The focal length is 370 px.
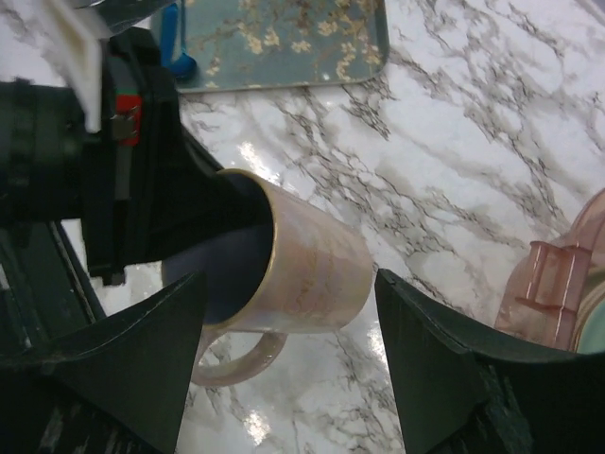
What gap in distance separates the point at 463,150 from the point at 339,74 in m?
0.178

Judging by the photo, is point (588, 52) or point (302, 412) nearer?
point (302, 412)

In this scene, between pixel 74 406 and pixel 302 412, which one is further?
pixel 302 412

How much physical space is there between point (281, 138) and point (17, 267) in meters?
0.337

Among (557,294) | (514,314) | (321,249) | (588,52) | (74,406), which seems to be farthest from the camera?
(588,52)

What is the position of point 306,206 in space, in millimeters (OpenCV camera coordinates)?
(1, -13, 220)

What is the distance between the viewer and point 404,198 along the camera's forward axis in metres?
0.421

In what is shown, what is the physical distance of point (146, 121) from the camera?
5.33 inches

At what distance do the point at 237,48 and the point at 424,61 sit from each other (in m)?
0.241

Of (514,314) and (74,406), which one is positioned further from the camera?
(514,314)

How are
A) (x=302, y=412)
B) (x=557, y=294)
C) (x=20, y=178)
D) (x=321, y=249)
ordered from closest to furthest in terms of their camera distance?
1. (x=20, y=178)
2. (x=321, y=249)
3. (x=557, y=294)
4. (x=302, y=412)

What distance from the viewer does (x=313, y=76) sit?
46.4 centimetres

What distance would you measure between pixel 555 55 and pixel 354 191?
0.317m

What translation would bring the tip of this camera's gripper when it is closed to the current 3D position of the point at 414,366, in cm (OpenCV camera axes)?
(3.6, 1.7, -5.0)

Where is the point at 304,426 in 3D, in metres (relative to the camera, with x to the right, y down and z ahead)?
(0.000, 0.194, 0.363)

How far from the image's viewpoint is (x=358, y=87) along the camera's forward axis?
0.462 meters

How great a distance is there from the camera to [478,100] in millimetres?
451

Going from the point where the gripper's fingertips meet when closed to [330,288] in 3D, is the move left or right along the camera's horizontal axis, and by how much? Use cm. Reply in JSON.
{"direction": "right", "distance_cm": 2.1}

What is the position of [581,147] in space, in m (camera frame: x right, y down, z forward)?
(0.324, -0.096, 0.429)

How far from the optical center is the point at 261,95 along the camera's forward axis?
0.465 m

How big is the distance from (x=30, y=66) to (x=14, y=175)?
1.615ft

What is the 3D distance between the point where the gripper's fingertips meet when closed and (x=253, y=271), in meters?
0.097

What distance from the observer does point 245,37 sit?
48.4cm

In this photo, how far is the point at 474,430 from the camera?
0.218 feet

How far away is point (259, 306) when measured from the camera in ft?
0.570

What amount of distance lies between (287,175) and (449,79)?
237 mm

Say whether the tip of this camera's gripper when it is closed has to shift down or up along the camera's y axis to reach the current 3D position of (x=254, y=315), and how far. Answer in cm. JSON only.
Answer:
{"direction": "down", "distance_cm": 2.1}
